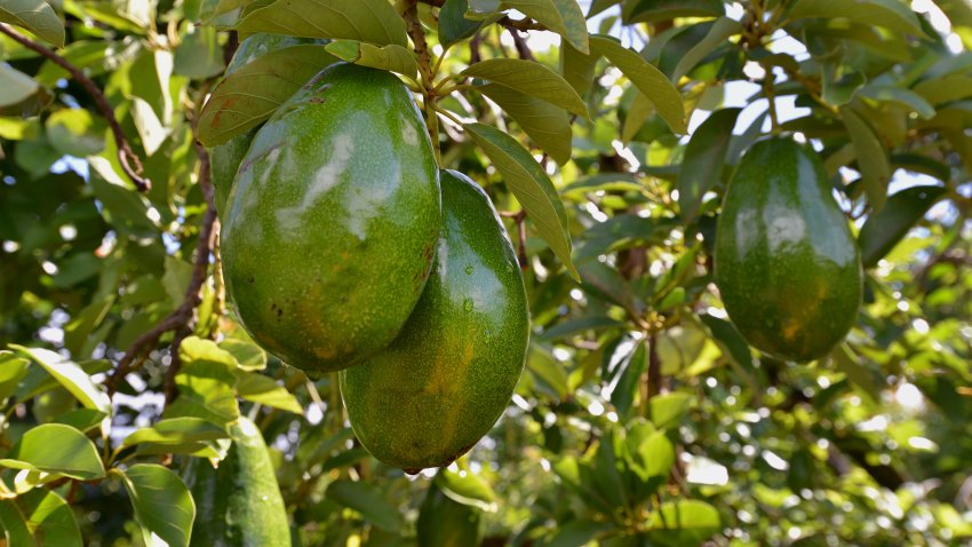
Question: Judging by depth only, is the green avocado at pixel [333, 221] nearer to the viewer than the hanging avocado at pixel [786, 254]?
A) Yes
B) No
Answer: A

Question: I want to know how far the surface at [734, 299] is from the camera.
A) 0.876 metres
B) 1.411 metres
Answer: A

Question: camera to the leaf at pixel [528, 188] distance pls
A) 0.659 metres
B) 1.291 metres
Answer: A

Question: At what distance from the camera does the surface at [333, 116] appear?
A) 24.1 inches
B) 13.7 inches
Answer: A

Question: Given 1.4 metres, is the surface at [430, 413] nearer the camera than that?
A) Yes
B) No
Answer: A

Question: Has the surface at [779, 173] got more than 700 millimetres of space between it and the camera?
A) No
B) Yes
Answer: B

